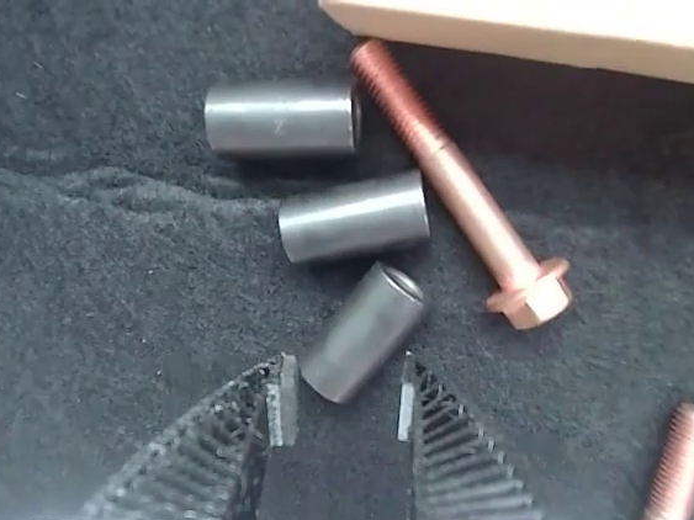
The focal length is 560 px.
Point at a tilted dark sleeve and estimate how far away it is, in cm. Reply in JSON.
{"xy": [364, 330], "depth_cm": 14.1}
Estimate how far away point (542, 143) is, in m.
0.14
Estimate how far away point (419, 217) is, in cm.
13.3
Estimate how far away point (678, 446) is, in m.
0.14
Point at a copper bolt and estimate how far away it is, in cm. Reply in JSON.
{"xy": [456, 190], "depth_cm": 13.6}
